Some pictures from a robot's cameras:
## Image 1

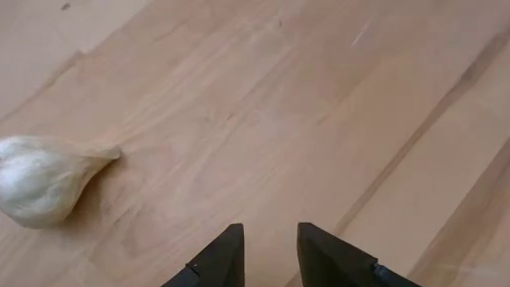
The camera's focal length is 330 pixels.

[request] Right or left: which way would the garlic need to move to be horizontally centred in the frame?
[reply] right
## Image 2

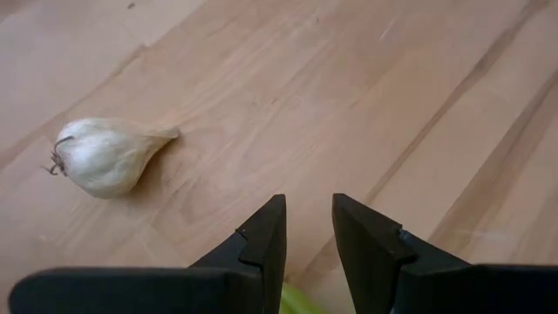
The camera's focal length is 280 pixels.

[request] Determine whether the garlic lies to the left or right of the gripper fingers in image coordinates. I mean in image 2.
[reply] left
